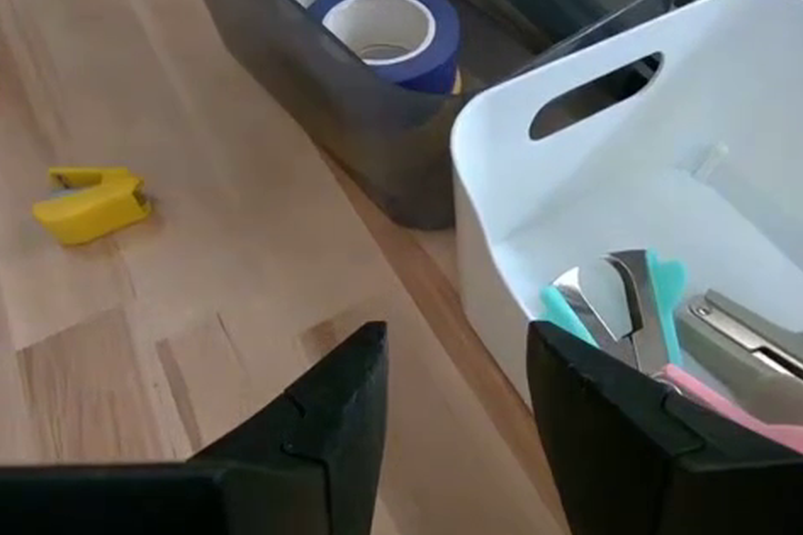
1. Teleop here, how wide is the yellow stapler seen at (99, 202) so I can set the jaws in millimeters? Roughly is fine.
29
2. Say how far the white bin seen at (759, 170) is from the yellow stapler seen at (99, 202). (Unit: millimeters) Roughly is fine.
257
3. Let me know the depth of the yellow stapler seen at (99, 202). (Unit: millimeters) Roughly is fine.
211
